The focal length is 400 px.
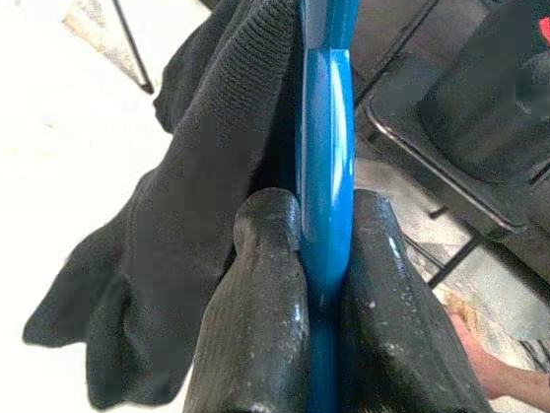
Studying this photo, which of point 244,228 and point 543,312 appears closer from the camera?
point 244,228

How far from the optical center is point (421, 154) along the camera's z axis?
0.681m

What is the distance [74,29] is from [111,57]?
0.411ft

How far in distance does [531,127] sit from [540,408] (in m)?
0.491

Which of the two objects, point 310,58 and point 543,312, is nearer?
point 310,58

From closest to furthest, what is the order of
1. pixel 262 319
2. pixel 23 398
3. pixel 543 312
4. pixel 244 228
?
pixel 262 319
pixel 244 228
pixel 23 398
pixel 543 312

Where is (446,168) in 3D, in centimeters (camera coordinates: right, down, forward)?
(30.4, -6.7, 69.0)

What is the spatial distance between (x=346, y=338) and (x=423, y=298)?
1.4 cm

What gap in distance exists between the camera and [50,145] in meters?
0.842

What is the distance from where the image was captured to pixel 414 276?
6.7cm

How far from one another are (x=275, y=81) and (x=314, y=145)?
0.144 ft

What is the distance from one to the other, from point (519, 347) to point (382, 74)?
0.853 meters

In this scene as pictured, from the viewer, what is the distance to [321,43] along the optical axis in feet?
0.232

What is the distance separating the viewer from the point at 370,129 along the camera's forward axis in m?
0.714

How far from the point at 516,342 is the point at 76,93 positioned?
133.2cm

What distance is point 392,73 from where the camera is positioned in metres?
0.810

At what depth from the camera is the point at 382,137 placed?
0.692 metres

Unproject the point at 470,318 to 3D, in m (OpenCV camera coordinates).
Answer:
(0.536, 0.308, 1.075)

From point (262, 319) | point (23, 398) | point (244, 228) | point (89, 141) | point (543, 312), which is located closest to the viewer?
point (262, 319)

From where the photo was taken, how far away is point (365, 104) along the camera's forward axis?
29.54 inches

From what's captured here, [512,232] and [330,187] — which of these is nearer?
[330,187]

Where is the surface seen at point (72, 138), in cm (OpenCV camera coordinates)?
(-44.6, -15.0, 86.8)

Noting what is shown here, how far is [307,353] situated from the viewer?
0.189ft
